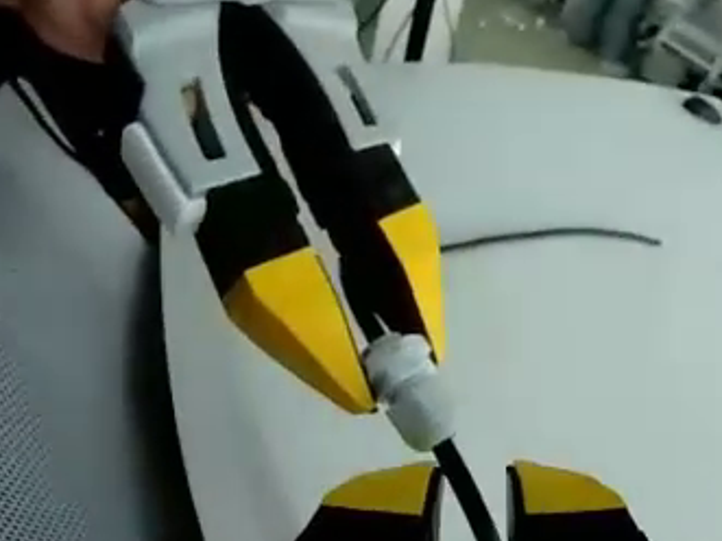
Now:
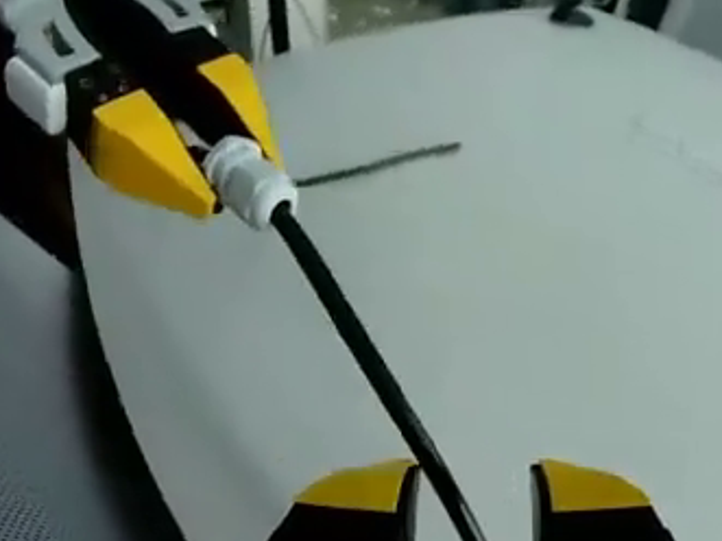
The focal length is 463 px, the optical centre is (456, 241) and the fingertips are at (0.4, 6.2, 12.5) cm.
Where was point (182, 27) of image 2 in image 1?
[366, 142]
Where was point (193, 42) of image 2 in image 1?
[376, 174]
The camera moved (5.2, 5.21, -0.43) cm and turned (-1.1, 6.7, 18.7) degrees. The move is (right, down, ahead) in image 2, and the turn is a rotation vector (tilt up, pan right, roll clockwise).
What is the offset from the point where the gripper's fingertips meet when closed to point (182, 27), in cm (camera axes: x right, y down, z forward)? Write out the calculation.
Same point in image 1: (366, 142)
Lens distortion: too large to triangulate
Depth: about 14.7 cm
Right of the camera: about -11.0 cm
Down from the camera: about -8.6 cm
Offset = (right, down, depth) - fingertips = (-11.0, -8.6, 14.7) - (0.4, 6.2, 12.5) = (-11.4, -14.8, 2.2) cm
Would the fingertips close on that exact spot? no
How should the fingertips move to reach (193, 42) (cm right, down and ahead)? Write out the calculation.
Same point in image 1: (376, 174)
Lens distortion: too large to triangulate
Depth: about 14.5 cm
Right of the camera: about -10.1 cm
Down from the camera: about -7.6 cm
Offset = (right, down, depth) - fingertips = (-10.1, -7.6, 14.5) - (0.4, 6.2, 12.5) = (-10.5, -13.8, 2.0) cm
Would the fingertips close on that exact spot? no
